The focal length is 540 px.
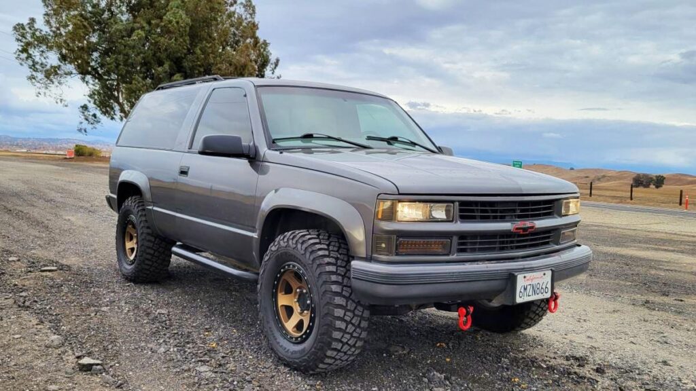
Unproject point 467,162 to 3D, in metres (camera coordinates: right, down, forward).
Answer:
(0.91, -0.25, 4.12)

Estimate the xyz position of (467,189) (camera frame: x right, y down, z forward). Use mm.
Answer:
(720, -39, 3252)

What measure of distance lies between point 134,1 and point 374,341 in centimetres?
3114

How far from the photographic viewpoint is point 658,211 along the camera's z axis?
72.6 ft

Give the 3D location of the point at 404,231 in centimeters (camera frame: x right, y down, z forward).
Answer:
(32, 21, 306)

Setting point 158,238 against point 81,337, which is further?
point 158,238

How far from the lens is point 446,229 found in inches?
124

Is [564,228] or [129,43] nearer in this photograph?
[564,228]

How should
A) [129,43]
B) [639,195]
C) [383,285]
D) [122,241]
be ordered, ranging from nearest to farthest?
[383,285] → [122,241] → [129,43] → [639,195]

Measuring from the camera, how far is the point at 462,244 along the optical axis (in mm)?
3264

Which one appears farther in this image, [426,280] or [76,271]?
[76,271]

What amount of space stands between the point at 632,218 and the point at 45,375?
1844 cm

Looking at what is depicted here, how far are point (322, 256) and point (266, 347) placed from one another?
42.1 inches

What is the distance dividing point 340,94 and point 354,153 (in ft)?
3.65

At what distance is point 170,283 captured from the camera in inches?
226

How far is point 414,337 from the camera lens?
432cm

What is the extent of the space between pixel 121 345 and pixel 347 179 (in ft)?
6.74

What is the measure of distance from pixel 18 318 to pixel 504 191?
3.81 meters

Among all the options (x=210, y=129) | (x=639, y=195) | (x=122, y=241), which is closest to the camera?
(x=210, y=129)

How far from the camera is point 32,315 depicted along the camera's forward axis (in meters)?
4.35

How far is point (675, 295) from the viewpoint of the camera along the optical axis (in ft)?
21.0

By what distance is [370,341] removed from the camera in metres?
4.15

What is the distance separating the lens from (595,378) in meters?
3.69
